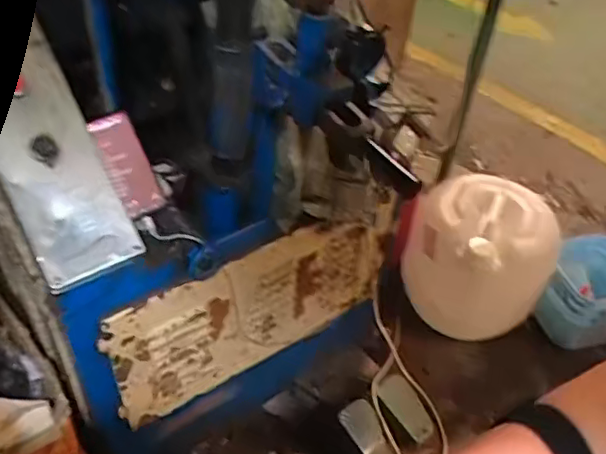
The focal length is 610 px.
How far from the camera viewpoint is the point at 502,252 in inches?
51.63

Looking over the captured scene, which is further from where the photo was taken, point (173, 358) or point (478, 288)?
point (478, 288)

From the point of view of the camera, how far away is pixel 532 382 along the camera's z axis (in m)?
1.520

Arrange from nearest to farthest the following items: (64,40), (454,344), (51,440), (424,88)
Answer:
(64,40) < (51,440) < (454,344) < (424,88)

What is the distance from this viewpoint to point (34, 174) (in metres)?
0.776

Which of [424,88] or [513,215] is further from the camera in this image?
[424,88]

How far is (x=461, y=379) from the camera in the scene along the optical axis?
1.434 m

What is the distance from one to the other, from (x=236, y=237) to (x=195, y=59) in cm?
30.9

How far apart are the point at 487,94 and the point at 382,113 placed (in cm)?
141.3

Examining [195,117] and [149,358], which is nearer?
[149,358]

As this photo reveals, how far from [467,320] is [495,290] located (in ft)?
0.410

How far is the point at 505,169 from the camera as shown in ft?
7.360

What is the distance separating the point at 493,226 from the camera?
1355 millimetres

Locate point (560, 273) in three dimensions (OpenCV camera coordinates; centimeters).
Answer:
(57.9, 10.5, 136.5)

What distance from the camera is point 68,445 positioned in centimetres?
95.4

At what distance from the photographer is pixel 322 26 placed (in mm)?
618

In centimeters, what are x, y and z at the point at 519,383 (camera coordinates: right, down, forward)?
(52.9, 38.3, 148.4)

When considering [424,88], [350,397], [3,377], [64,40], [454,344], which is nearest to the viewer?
[64,40]

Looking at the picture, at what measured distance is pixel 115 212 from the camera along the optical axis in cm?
81.3

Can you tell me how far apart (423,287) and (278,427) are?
0.487 m

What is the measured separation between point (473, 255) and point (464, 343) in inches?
12.71

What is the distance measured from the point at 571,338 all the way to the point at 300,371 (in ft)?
2.548

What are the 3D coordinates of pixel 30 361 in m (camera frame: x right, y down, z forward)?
(-0.453, 0.223, 1.008)
